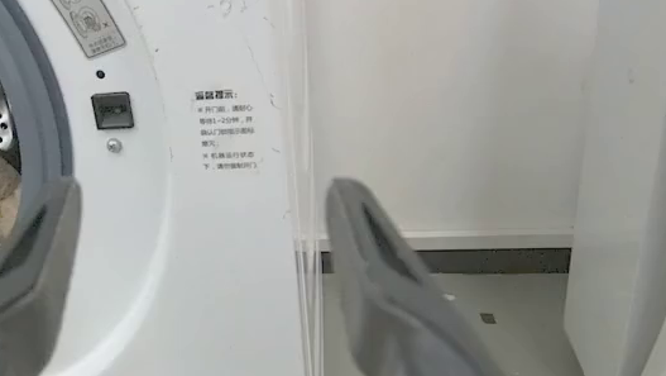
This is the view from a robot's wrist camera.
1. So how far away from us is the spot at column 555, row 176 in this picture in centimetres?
It's roughly 92.7 cm from the lens.
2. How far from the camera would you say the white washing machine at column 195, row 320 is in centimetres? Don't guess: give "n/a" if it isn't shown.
That's 39.1 cm.
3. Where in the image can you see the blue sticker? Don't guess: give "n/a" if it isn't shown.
n/a
